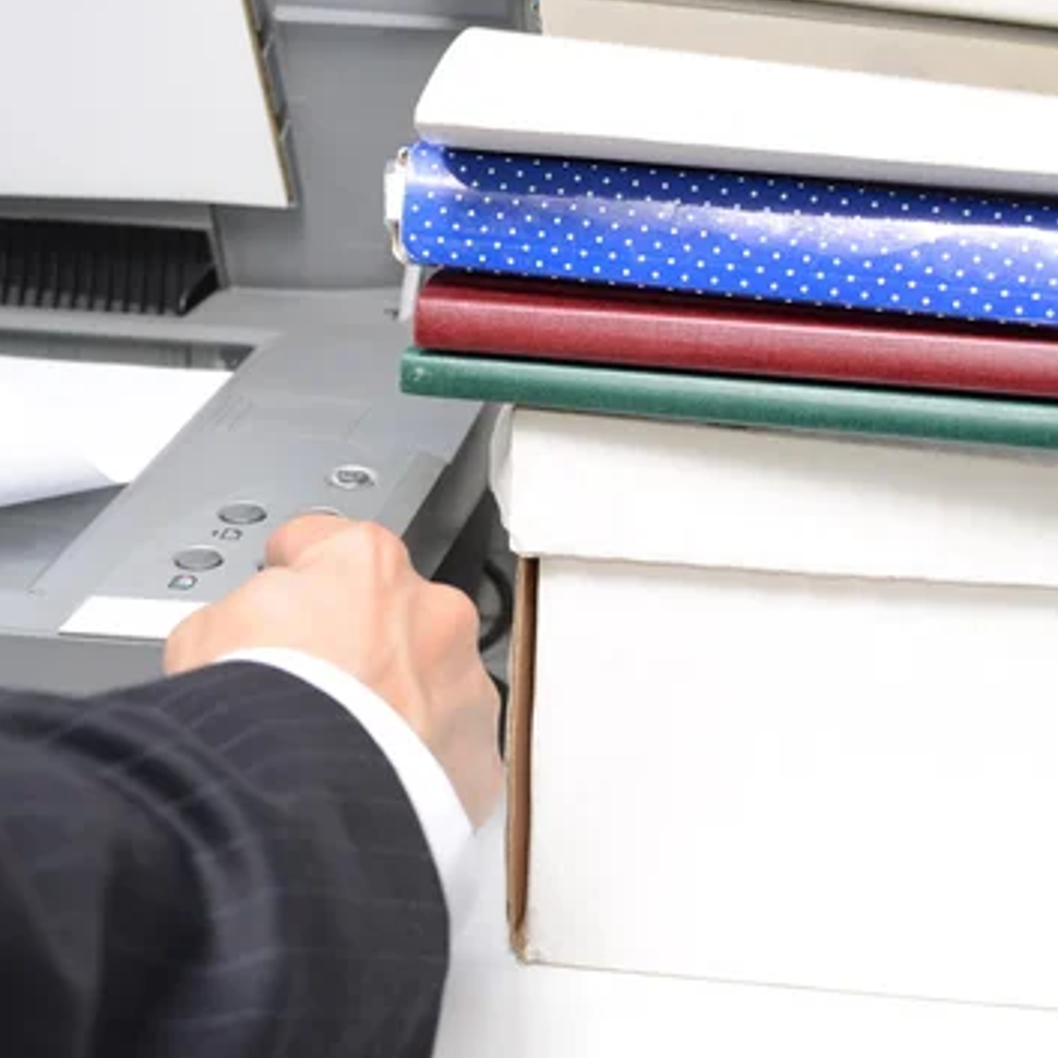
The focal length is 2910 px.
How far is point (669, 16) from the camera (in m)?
0.945
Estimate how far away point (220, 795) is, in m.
0.770
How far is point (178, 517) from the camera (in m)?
1.062
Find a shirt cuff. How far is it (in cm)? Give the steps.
Location: (412, 774)
Opposite edges: (298, 651), (481, 891)
Size in the image = √((481 − 298)² + (891 − 651)²) = 302 px
Actual size ≈ 8.5 cm
Distance = focal length × actual size / size in the image = 2910 × 8.5 / 302 = 81.9 cm
